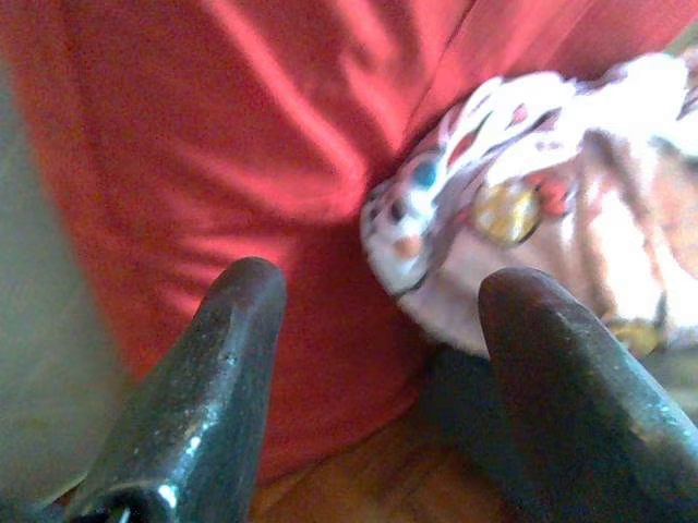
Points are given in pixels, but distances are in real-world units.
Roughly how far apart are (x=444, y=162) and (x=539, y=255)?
0.403 ft

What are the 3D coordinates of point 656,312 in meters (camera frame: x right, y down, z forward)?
(0.249, 0.042, 0.344)

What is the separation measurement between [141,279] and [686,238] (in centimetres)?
45.4

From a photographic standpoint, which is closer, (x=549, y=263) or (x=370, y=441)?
(x=549, y=263)

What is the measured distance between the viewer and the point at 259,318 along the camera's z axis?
7.7 centimetres

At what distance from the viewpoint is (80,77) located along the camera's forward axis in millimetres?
227

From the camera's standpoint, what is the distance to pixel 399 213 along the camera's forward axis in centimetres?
41.2

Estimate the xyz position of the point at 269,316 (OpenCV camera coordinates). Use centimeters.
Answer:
(-1.5, 1.1, 8.5)

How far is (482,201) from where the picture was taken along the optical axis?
1.357 ft

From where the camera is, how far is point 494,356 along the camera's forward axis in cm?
9.7

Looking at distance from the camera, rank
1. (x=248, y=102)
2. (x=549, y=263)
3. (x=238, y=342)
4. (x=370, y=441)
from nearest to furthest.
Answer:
(x=238, y=342) < (x=248, y=102) < (x=549, y=263) < (x=370, y=441)

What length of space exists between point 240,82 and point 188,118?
3.8 centimetres

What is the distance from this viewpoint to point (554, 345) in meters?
0.070

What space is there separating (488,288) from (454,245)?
32.4 cm

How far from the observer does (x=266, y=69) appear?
0.250 metres

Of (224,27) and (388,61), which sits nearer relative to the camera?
(224,27)

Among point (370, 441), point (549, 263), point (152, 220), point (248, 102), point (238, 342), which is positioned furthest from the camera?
point (370, 441)

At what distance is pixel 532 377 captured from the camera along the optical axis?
3.04 inches

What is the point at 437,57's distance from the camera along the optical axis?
14.46 inches

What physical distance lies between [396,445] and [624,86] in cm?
60.0

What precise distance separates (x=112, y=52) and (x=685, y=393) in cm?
48.2

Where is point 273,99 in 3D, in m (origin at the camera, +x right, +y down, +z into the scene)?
(-0.044, -0.098, 0.269)
